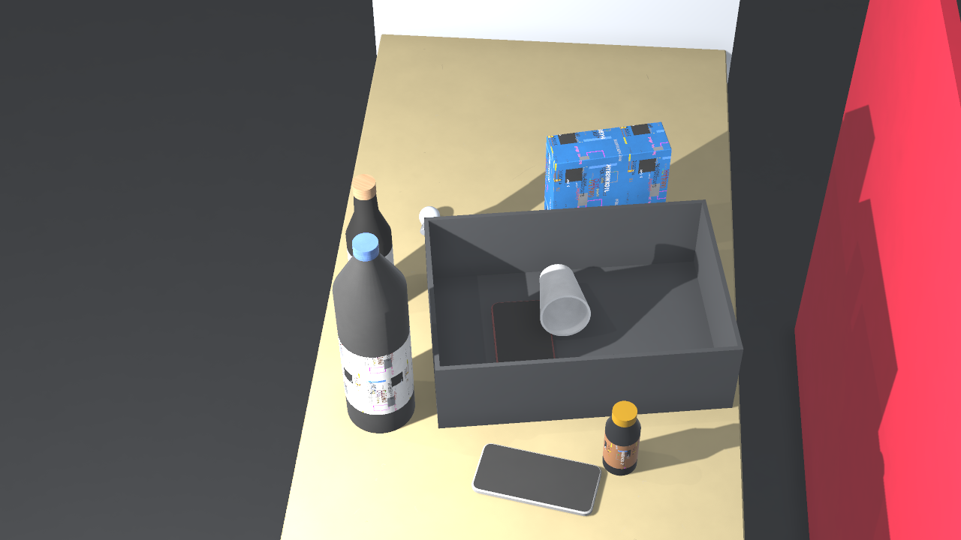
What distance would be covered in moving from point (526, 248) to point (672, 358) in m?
0.303

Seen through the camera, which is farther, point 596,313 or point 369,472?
point 596,313

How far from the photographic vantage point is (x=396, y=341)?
180.2 centimetres

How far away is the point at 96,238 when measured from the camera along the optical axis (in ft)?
10.263

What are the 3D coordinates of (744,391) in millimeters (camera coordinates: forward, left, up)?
(2845, -498, -230)

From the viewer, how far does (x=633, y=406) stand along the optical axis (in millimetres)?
1814

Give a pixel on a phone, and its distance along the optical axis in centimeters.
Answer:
(537, 479), 186.2 centimeters

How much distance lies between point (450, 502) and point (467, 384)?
0.147 meters

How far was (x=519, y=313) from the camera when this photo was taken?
6.687 ft

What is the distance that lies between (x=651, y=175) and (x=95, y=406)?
1.322m

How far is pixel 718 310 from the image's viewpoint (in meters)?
1.959

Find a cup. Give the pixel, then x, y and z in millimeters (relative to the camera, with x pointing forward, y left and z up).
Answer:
(561,301), at (2055, -111, -44)

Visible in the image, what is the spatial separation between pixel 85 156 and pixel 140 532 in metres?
0.994

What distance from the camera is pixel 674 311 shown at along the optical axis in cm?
204.9

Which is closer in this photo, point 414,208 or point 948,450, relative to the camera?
point 948,450

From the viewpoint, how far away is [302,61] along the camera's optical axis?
11.476ft

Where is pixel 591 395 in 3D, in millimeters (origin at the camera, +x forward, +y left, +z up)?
(1900, -141, -159)

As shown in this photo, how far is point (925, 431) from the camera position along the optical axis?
1826mm

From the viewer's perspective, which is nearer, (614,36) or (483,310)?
(483,310)
